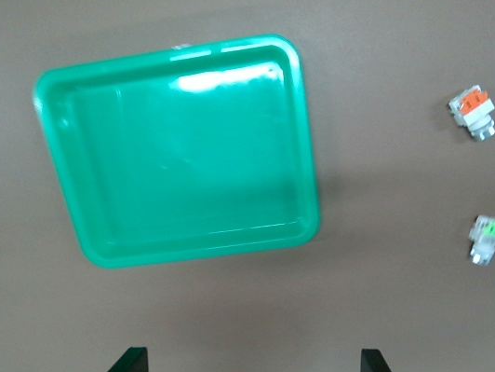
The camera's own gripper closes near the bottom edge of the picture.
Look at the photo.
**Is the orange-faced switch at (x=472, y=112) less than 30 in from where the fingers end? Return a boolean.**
true

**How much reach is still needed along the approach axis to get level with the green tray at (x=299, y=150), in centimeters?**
30.1 cm

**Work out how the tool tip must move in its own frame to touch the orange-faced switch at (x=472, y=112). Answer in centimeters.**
right 24.6 cm, up 16.9 cm, forward 28.9 cm

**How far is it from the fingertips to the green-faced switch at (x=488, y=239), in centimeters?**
43.1 cm

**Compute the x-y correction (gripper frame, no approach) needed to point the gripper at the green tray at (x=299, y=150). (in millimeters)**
right 36 mm, up 124 mm

